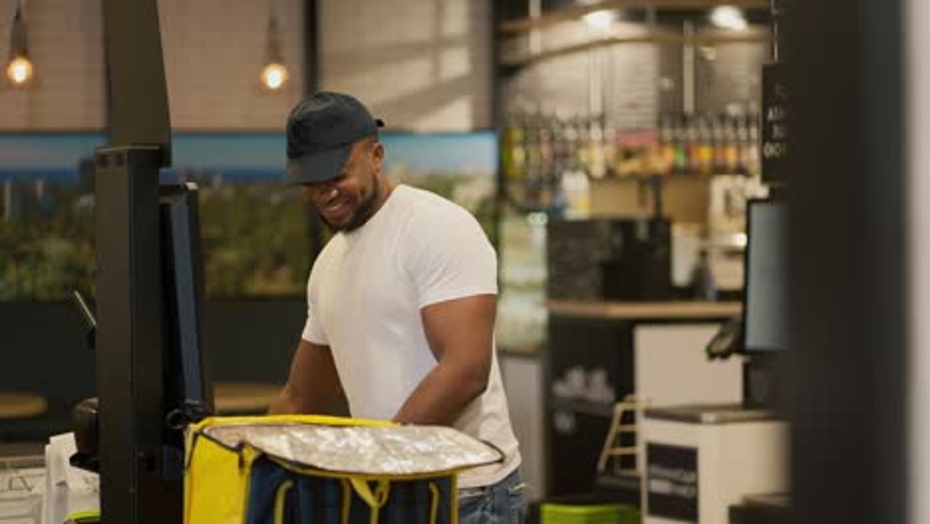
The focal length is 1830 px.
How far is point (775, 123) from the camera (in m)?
5.410
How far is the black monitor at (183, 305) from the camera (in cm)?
302.9
